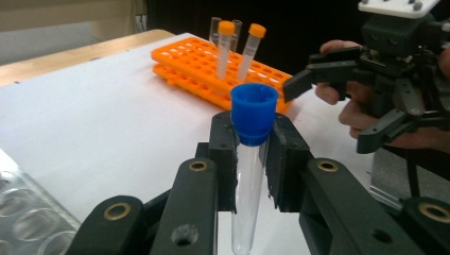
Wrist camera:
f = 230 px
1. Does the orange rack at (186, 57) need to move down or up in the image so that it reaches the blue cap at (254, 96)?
down
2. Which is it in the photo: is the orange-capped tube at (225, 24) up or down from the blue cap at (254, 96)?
up
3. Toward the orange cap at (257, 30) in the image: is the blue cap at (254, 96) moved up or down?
up
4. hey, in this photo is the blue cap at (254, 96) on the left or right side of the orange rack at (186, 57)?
right
